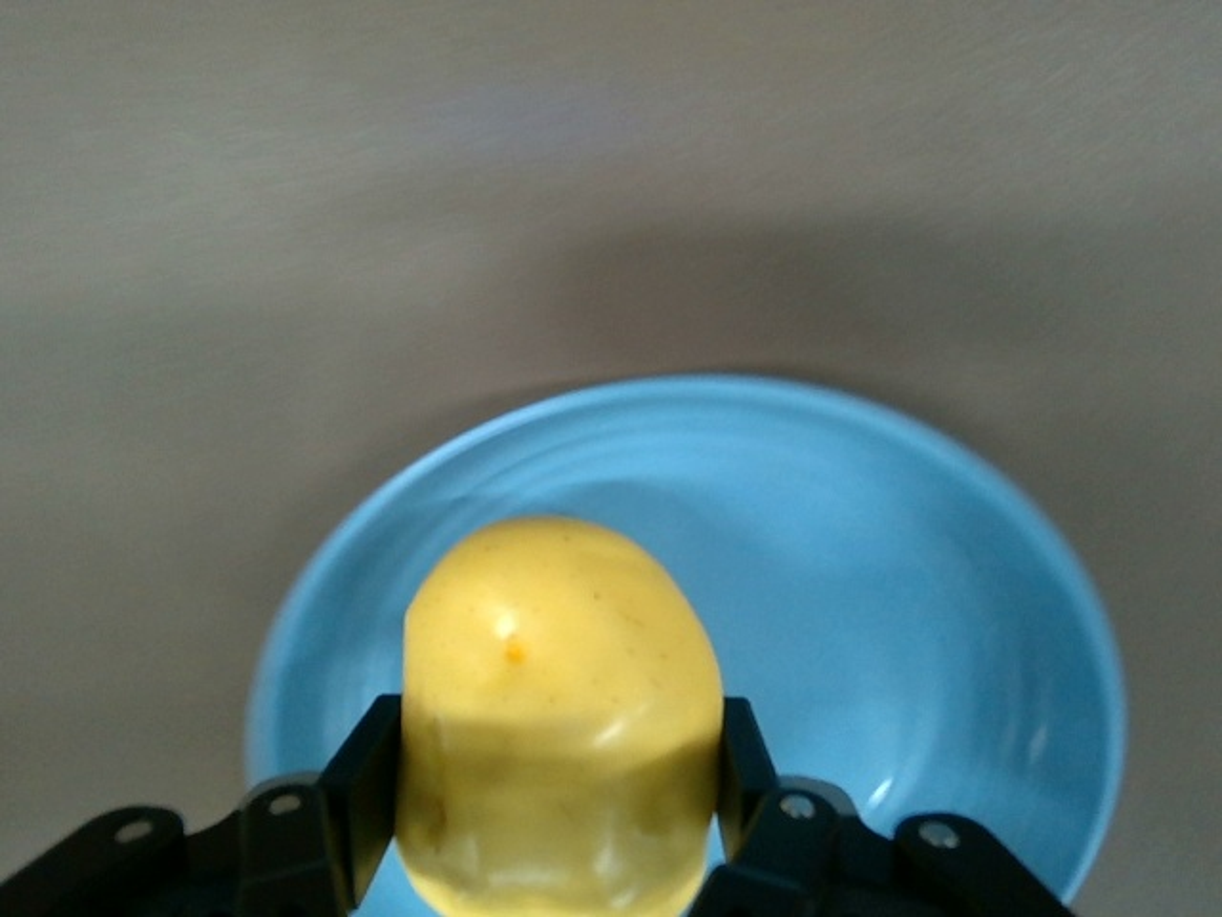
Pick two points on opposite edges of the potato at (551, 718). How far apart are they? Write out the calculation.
Physical size ≈ 6.0 cm
Opposite edges: (401, 712), (721, 726)
Apparent size = √((721 − 401)² + (726 − 712)²) = 320 px
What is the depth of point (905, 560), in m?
0.18
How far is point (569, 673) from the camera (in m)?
0.13
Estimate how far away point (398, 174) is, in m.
0.16
